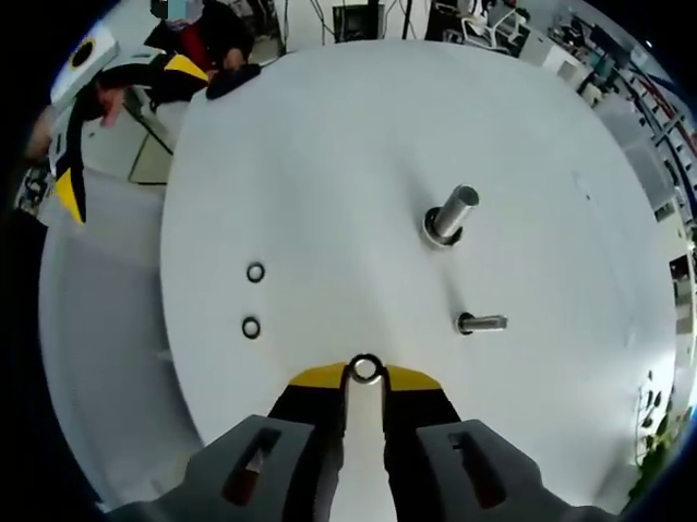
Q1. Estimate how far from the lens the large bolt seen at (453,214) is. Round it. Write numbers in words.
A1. six inches

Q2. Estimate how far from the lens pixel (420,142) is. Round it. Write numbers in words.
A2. nine inches

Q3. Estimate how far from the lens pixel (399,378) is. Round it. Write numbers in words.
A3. three inches

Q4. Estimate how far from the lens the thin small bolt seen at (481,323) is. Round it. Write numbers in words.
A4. five inches

